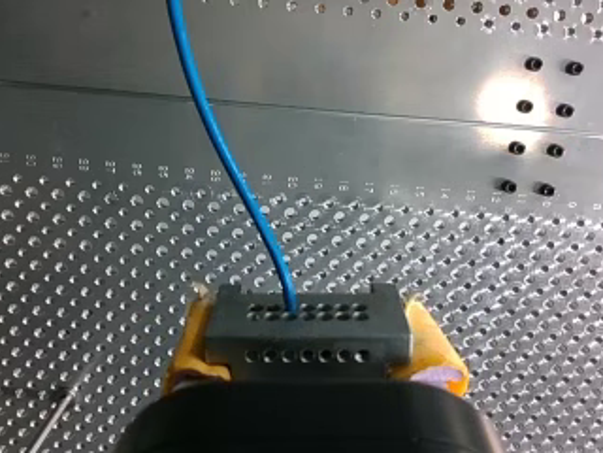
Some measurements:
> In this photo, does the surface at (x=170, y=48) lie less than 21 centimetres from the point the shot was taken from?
no
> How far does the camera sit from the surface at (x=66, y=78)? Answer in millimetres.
~417 millimetres
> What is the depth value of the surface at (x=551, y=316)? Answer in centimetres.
~47.6 centimetres
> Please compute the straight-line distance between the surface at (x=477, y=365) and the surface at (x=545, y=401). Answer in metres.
~0.072 metres
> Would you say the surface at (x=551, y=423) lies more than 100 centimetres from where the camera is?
no
